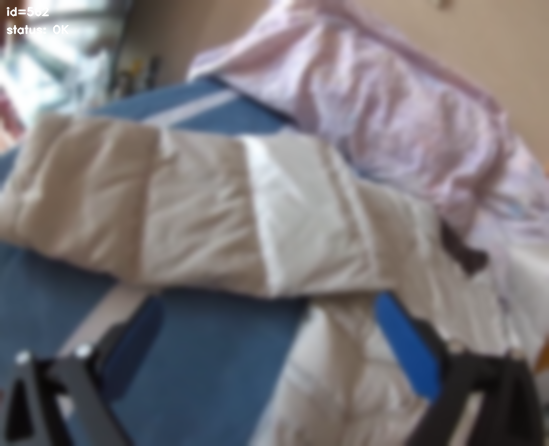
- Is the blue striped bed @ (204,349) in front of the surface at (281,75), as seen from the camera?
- yes
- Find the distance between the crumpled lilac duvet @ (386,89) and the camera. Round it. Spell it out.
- fifteen inches
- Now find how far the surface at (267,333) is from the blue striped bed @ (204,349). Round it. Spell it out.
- two inches
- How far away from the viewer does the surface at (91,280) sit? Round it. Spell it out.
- five inches
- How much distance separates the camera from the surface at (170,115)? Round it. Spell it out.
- twelve inches
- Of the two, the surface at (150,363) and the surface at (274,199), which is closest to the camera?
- the surface at (150,363)
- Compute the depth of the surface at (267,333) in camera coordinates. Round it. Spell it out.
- seven inches
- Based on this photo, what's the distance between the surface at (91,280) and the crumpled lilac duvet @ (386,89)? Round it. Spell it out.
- nineteen inches
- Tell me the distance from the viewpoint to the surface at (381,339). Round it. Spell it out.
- seven inches
